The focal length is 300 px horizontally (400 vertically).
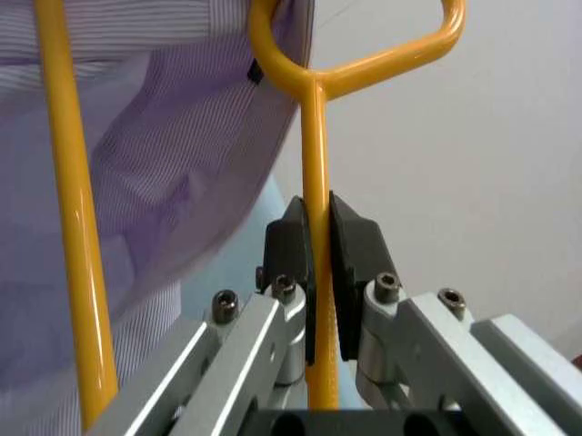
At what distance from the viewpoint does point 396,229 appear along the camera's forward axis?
0.59 metres

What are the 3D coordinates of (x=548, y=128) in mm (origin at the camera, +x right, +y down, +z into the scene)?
(527, -138, 595)

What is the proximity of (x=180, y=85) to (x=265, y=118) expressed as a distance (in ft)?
0.17

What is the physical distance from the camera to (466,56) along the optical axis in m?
0.59

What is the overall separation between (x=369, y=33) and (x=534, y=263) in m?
0.49

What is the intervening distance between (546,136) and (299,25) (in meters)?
0.69

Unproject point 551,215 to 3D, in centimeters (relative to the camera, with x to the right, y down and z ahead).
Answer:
(53.7, -0.6, 59.9)

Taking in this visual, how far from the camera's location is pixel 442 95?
23.21 inches

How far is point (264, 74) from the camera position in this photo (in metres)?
0.15

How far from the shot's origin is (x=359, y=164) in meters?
0.58

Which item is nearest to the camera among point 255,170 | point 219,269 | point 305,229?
point 305,229

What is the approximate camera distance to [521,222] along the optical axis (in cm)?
59.7

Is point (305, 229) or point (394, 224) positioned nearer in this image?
point (305, 229)

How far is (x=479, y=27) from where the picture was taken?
1.933 feet

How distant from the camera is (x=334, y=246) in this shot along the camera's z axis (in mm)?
116

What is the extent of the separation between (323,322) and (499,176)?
25.12 inches

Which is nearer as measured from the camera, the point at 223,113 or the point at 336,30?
the point at 223,113

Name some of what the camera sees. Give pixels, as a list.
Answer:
- yellow hanger (315, 155)
